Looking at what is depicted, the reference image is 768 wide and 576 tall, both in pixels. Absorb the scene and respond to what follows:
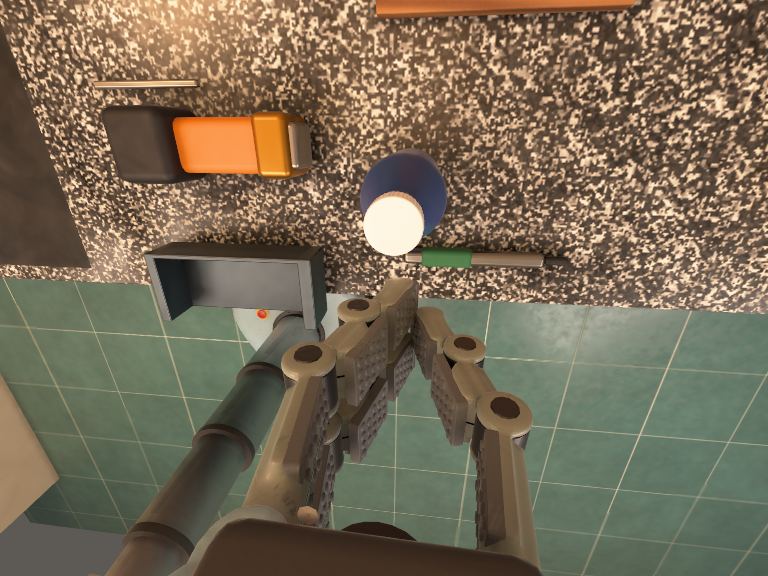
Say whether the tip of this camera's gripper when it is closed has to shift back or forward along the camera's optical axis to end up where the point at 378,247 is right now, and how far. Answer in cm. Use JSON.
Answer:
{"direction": "forward", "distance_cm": 3.7}

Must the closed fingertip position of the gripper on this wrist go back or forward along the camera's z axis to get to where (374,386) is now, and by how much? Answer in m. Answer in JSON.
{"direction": "back", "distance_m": 0.023}

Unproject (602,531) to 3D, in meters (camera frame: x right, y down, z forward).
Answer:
(1.209, 1.347, 1.872)

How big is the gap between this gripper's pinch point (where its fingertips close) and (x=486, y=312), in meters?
1.341

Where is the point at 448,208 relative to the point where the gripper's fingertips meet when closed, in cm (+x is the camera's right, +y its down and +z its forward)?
(6.1, -10.9, 24.0)

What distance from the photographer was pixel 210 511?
0.640m

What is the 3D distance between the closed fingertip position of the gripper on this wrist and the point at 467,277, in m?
0.287

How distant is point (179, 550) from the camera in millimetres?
571

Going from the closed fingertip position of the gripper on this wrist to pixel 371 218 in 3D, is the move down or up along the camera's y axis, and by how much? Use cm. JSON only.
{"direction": "up", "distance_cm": 5.5}

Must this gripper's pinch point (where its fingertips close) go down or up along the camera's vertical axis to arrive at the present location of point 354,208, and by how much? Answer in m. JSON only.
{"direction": "up", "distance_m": 0.112}

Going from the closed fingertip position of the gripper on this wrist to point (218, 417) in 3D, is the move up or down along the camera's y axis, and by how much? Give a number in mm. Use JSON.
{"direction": "down", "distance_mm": 280}

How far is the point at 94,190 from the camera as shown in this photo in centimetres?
42.3

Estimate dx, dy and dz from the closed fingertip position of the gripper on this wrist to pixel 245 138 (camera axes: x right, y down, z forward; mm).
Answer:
(-145, -162, 179)

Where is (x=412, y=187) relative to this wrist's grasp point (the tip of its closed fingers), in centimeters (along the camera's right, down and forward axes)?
(0.5, -8.1, 6.5)

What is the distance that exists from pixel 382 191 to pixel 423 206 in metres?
0.027

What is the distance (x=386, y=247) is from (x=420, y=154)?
119 mm

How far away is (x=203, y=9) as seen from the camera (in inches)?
13.11

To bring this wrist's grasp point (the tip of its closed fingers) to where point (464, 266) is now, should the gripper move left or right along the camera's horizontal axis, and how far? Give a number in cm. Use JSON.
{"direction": "right", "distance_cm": 8.0}

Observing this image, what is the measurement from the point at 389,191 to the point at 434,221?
0.064 m

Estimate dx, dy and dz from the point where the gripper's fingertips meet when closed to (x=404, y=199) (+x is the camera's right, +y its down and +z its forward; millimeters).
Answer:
(-2, -63, 26)
